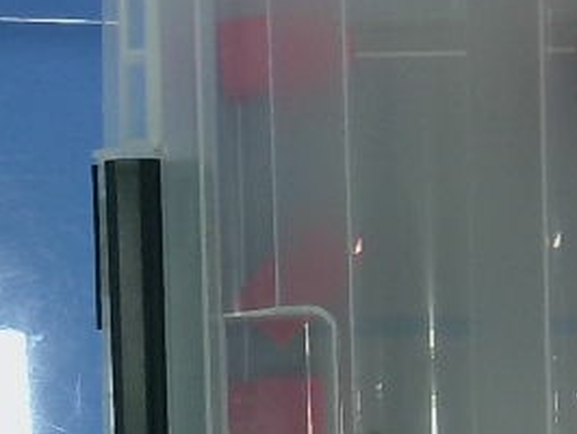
Question: I'd like the distance from the camera to the spot at pixel 181,166.
Answer: The estimated depth of the spot at pixel 181,166 from the camera is 12.2 inches.

Question: Looking at this photo, would you say the spot at pixel 98,129 is nearer to the camera than the spot at pixel 126,376?
Answer: no

Question: please estimate depth for the spot at pixel 1,270
Answer: The camera sees the spot at pixel 1,270 at a depth of 18.7 inches.

Question: I want to know how far the spot at pixel 150,116 is from the camera.
Answer: The z-distance from the camera to the spot at pixel 150,116 is 12.3 inches.

